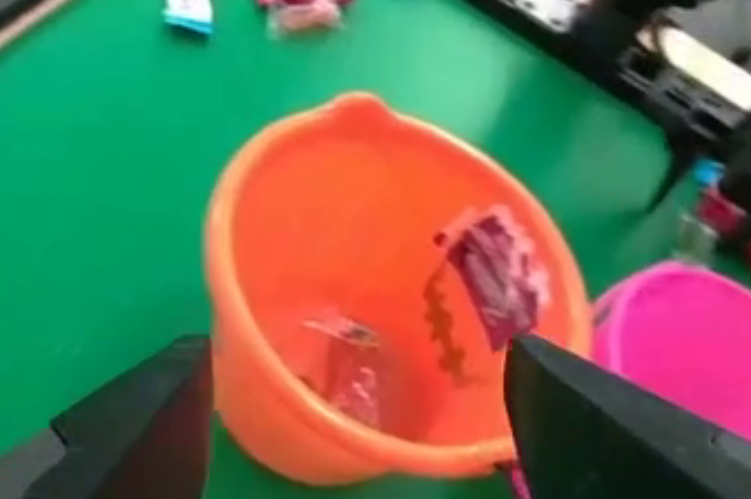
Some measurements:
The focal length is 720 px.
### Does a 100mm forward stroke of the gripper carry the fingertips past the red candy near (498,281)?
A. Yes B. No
B.

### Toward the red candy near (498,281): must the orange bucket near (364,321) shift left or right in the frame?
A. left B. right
B.

